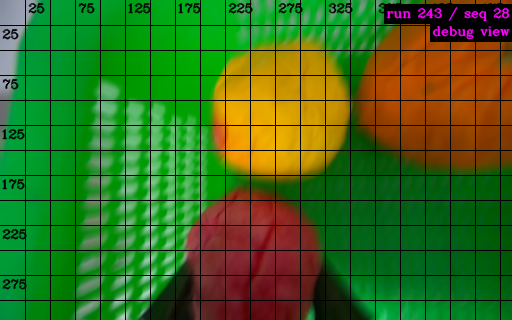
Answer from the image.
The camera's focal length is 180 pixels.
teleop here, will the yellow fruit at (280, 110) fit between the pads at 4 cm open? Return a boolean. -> false
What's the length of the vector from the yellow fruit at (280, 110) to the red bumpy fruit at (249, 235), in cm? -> 4.7 cm
